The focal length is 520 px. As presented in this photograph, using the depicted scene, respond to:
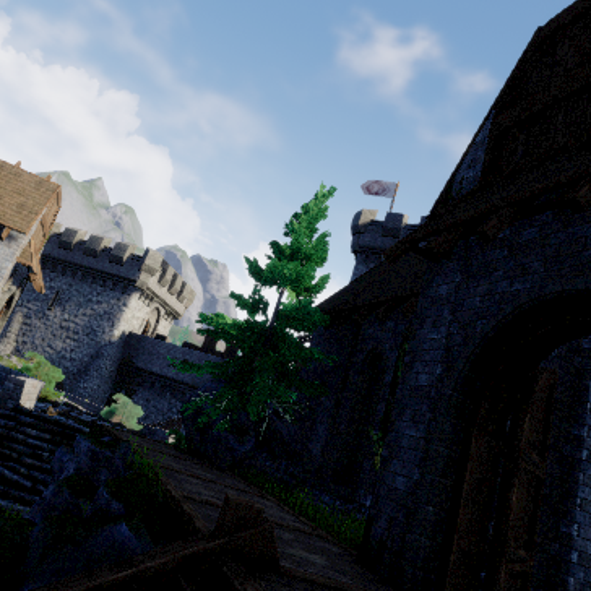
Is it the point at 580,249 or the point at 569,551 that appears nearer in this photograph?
the point at 580,249

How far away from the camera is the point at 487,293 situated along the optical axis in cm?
750

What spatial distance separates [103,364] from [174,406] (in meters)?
6.63

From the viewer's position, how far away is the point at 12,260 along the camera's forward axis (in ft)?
73.6

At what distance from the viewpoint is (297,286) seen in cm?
1678

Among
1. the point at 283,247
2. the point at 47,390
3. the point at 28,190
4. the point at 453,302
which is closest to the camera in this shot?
the point at 453,302

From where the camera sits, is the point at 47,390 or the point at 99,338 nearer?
the point at 47,390

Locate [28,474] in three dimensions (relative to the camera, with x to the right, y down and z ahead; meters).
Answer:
(-6.09, 4.03, 12.32)

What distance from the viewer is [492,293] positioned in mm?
7411

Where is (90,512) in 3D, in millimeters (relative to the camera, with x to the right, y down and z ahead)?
(-2505, 2608, 6643)

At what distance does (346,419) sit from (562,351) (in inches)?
307

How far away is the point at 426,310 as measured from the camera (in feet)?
28.5

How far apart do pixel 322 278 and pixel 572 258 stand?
11262 mm

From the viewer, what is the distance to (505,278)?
7273 mm

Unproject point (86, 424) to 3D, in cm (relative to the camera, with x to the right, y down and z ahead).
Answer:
(-604, 366, 1550)

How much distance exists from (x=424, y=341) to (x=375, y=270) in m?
12.2

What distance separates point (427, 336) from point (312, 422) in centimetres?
1043

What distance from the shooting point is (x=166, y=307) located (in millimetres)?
49092

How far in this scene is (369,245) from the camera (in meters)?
37.9

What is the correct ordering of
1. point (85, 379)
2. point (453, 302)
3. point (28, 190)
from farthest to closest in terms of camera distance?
point (85, 379) > point (28, 190) > point (453, 302)

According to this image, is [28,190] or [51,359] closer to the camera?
[28,190]

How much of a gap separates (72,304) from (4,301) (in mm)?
20917

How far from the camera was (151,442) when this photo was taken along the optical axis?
52.2ft
